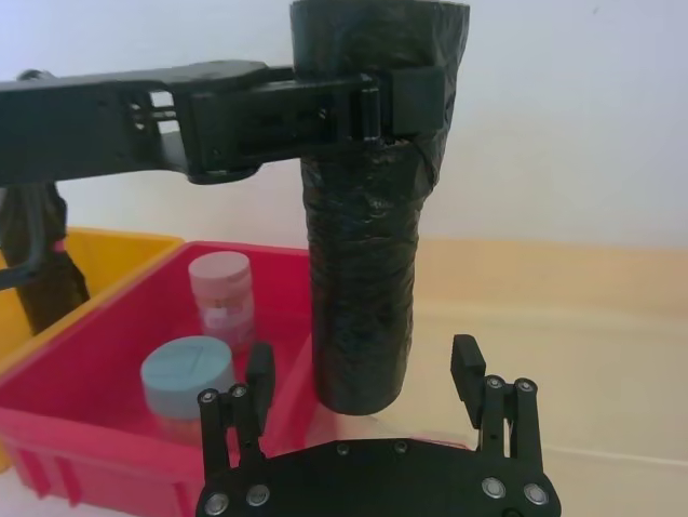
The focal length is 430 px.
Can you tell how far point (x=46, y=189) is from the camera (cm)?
34.8 cm
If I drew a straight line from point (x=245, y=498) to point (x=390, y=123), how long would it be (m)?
0.106 m
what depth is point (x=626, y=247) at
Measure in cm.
42.1 cm
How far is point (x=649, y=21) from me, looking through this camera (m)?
0.339 m
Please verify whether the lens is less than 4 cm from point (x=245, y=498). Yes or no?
no
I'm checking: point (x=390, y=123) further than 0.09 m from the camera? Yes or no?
yes
